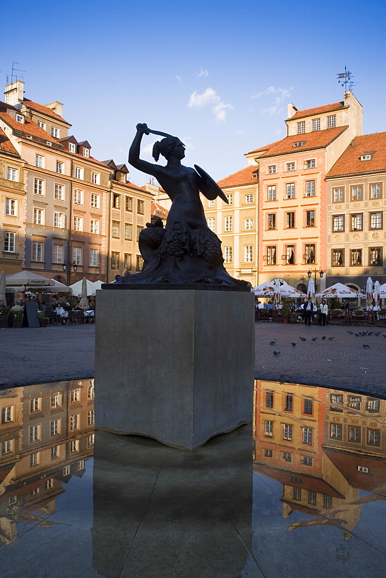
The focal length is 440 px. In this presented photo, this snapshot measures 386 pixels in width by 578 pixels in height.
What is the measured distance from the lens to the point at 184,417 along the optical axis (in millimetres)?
3678

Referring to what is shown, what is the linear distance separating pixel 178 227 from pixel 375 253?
3767cm

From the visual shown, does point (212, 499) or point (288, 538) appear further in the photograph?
point (212, 499)

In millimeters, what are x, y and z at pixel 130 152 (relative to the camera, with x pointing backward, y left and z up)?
(-4766, 677, 1475)

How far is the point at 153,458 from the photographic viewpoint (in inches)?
138

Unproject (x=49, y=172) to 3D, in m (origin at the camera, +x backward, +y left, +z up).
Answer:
(-36.78, 11.92, 9.70)

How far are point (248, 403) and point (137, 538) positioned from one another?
2.46m

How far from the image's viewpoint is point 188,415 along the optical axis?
3.65 metres

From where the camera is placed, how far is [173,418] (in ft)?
12.3

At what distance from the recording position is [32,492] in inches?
112

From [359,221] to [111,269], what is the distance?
2358cm

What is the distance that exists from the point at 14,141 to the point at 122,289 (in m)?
35.3

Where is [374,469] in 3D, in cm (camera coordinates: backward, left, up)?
(-335, -137, -137)

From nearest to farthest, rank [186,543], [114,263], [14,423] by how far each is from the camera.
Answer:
[186,543] < [14,423] < [114,263]

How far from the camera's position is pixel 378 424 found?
4.59 metres

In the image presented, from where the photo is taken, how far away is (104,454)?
356cm

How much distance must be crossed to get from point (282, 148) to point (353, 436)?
43.6 meters

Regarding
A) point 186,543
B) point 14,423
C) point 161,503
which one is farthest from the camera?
point 14,423

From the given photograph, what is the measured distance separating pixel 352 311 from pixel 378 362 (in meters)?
20.8

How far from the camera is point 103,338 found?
415 cm

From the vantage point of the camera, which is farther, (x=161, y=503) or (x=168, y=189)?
(x=168, y=189)

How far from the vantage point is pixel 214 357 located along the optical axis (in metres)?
3.95
